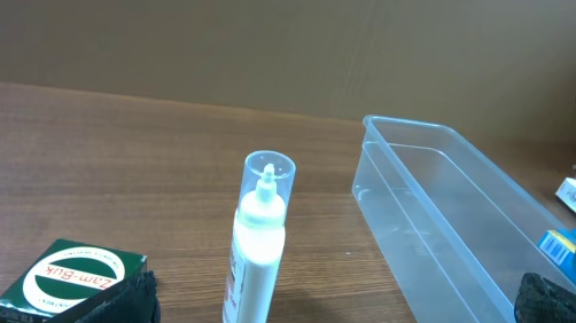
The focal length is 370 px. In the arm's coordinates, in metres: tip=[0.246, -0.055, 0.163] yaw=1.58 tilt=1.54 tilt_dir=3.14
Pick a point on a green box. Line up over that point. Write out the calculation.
Green box: pixel (77, 268)
Going straight down, the gripper lands: below the picture
Gap right in the picture ~ -0.145 m
Gap up in the picture ~ 0.120 m
Picture right, in the arm's axes = (cos(yaw), sin(yaw)) = (cos(1.58), sin(1.58)) = (-0.009, 1.000)
Picture up, in the arm's axes = (-sin(yaw), cos(yaw)) = (-1.000, -0.009)
Move = gap right * picture right + gap up * picture up = -0.145 * (-0.009, 1.000) + 0.120 * (-1.000, -0.009) = (-0.119, -0.146) m
Target = tip + move = (0.246, -0.055) + (-0.119, -0.146) = (0.127, -0.201) m
Length of the move = sqrt((-0.119)**2 + (-0.146)**2) = 0.188 m
Already lined up (within 0.02 m)? 0.188 >= 0.02, so no
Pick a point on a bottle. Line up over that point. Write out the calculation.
Bottle: pixel (258, 237)
Going straight down, the gripper lands: below the picture
Gap right in the picture ~ -0.027 m
Gap up in the picture ~ 0.100 m
Picture right, in the arm's axes = (cos(yaw), sin(yaw)) = (cos(1.58), sin(1.58)) = (-0.009, 1.000)
Picture up, in the arm's axes = (-sin(yaw), cos(yaw)) = (-1.000, -0.009)
Move = gap right * picture right + gap up * picture up = -0.027 * (-0.009, 1.000) + 0.100 * (-1.000, -0.009) = (-0.100, -0.028) m
Target = tip + move = (0.246, -0.055) + (-0.100, -0.028) = (0.146, -0.083) m
Length of the move = sqrt((-0.100)**2 + (-0.028)**2) = 0.104 m
Already lined up (within 0.02 m)? 0.104 >= 0.02, so no
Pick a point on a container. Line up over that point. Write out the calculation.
Container: pixel (477, 221)
Going straight down, the gripper lands: below the picture
Gap right in the picture ~ 0.204 m
Gap up in the picture ~ 0.277 m
Picture right, in the arm's axes = (cos(yaw), sin(yaw)) = (cos(1.58), sin(1.58)) = (-0.009, 1.000)
Picture up, in the arm's axes = (-sin(yaw), cos(yaw)) = (-1.000, -0.009)
Move = gap right * picture right + gap up * picture up = 0.204 * (-0.009, 1.000) + 0.277 * (-1.000, -0.009) = (-0.279, 0.202) m
Target = tip + move = (0.246, -0.055) + (-0.279, 0.202) = (-0.033, 0.147) m
Length of the move = sqrt((-0.279)**2 + 0.202**2) = 0.344 m
Already lined up (within 0.02 m)? 0.344 >= 0.02, so no
